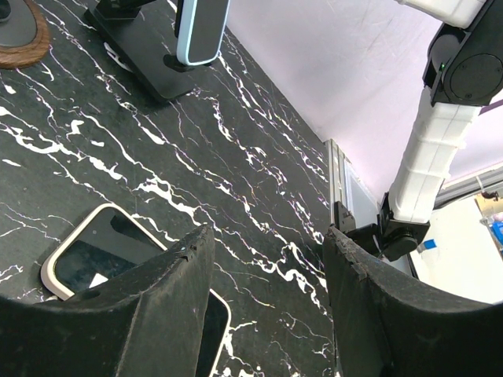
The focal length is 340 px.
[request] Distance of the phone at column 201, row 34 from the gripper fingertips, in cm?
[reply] 24.9 cm
